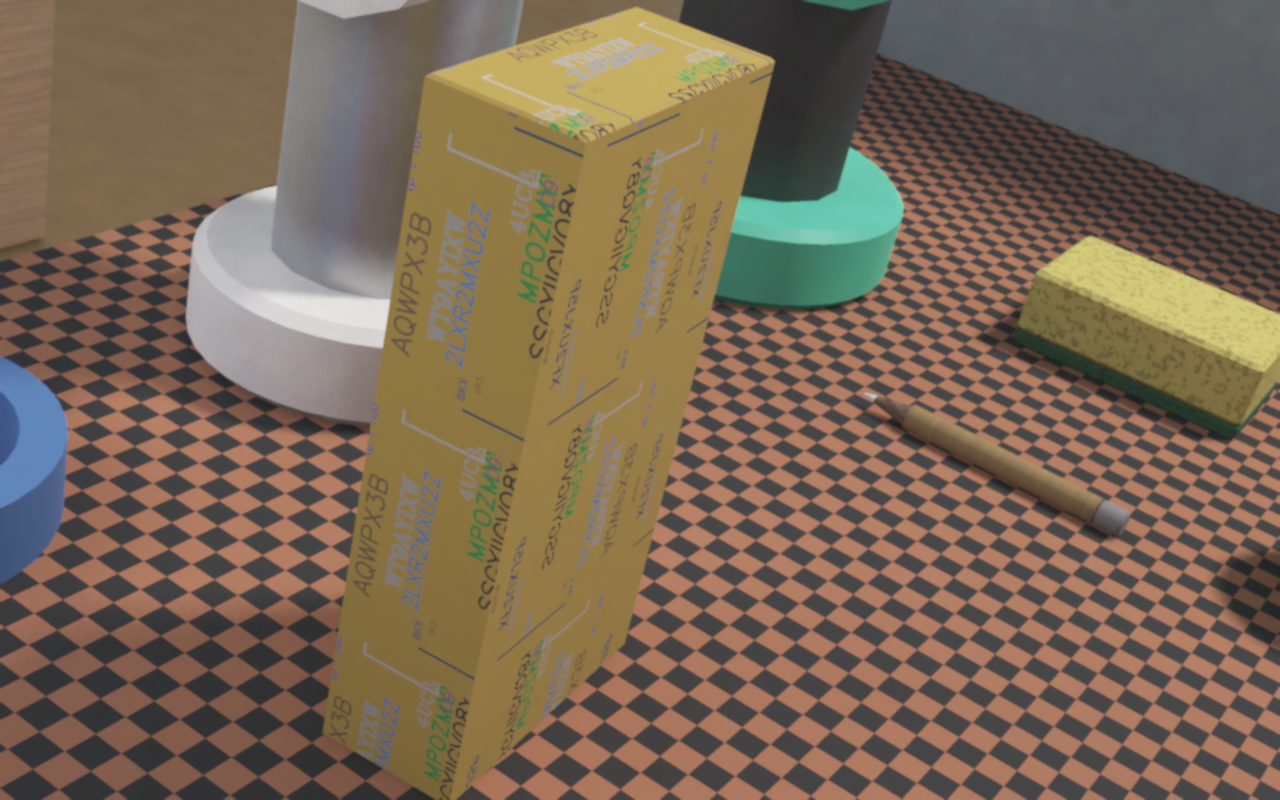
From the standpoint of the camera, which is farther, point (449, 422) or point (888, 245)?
point (888, 245)

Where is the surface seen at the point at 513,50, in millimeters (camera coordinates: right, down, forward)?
(-26, -73, 358)

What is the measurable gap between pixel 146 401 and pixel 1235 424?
40.4cm

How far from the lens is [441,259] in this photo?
35.0 cm

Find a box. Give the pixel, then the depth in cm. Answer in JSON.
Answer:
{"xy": [533, 380], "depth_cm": 34.9}

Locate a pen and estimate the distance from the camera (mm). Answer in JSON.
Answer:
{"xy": [1007, 465], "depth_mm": 595}

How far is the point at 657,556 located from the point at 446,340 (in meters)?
0.175

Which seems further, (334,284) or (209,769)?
(334,284)

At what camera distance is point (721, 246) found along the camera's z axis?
41.1 cm

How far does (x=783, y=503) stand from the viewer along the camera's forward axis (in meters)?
0.556

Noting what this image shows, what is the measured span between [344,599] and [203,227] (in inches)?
8.24

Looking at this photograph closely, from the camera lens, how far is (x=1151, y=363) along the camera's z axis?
2.204 feet

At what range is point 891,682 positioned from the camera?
0.485m

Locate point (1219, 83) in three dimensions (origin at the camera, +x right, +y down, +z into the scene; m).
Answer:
(0.307, -0.168, 0.912)

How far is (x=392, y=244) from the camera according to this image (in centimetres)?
53.4

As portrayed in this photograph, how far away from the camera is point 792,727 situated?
18.05 inches

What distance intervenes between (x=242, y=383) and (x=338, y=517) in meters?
0.069

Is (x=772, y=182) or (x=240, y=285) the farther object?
(x=772, y=182)

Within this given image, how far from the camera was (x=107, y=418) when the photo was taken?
51.7cm
